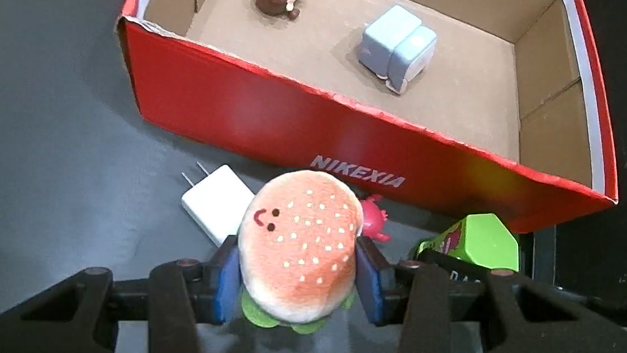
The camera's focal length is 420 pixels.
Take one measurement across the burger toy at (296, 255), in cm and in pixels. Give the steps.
Real size ≈ 5.5 cm
Opposite edges: (286, 323), (309, 170)
Size in the image = √((309 - 286)² + (323 - 170)²) = 155 px
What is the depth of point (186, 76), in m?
0.202
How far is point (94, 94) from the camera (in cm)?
24.1
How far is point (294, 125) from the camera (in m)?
0.220
